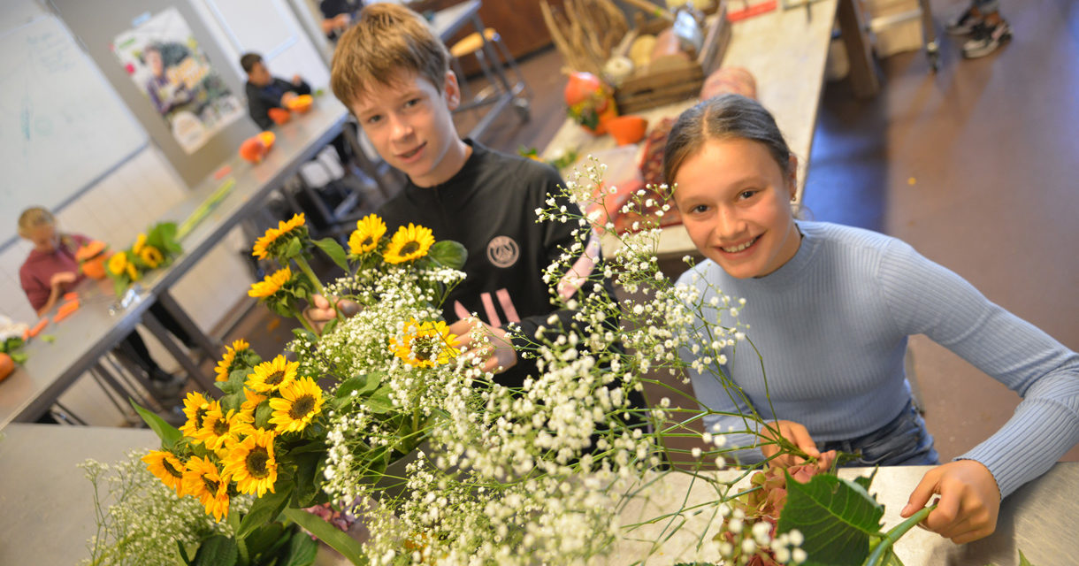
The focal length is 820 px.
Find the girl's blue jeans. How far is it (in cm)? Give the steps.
Location: (891, 443)
Opposite edges: (818, 448), (932, 438)
Span in pixels = √((932 − 818)² + (448 − 438)²) = 114 px
True span ≈ 21.5 cm
Depth = focal length × true span / span in pixels = 820 × 21.5 / 114 = 154.6 cm
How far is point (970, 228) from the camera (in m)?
2.786
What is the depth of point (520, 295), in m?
1.708
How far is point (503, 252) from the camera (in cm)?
168.5
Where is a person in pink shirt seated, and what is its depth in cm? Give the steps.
Location: (66, 276)
Opposite edges: (19, 226), (180, 388)
Span in pixels = √((180 − 19)² + (388 − 226)²) = 228 px
True span ≈ 107.1 cm
Depth = focal length × true span / span in pixels = 820 × 107.1 / 228 = 385.2 cm
